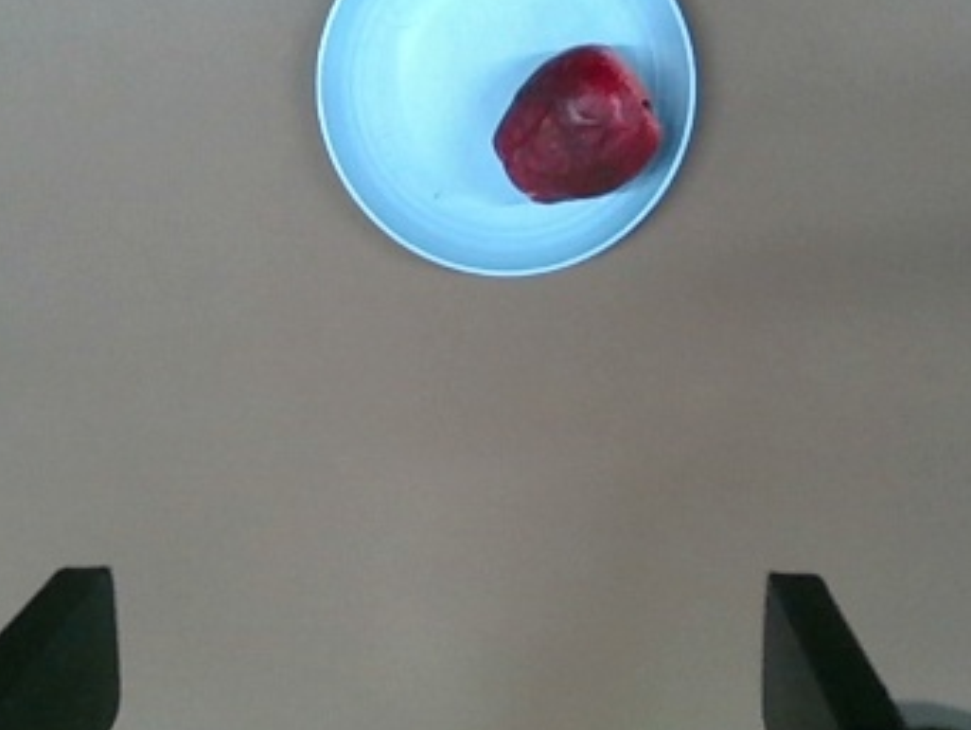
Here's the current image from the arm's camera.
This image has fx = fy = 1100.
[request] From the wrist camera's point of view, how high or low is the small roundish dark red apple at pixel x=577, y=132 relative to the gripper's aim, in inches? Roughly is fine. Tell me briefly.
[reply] Moving 3 inches up aligns it.
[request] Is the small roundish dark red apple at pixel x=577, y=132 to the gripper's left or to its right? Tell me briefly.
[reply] Right, judging by the image.
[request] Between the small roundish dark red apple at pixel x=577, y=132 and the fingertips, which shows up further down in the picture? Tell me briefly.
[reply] In the picture, the fingertips appear further down.
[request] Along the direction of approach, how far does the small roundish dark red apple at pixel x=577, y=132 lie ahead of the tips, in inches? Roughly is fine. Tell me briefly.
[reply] Approx. 15 inches.
